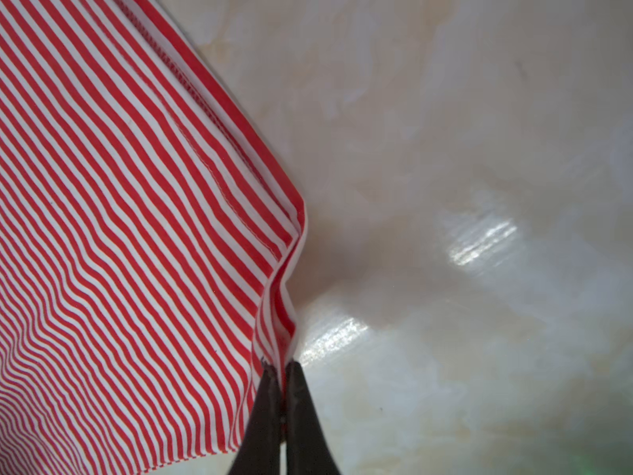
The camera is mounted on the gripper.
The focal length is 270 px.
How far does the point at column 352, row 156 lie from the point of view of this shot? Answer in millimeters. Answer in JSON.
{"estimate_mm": 106}
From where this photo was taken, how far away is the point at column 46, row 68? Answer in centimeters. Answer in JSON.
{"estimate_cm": 11.6}
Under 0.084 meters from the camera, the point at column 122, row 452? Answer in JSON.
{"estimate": false}
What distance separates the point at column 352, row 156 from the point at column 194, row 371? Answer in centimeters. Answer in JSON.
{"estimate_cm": 13.5}
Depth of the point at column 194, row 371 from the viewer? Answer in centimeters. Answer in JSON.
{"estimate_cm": 14.4}
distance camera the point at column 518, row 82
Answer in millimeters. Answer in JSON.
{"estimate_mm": 92}
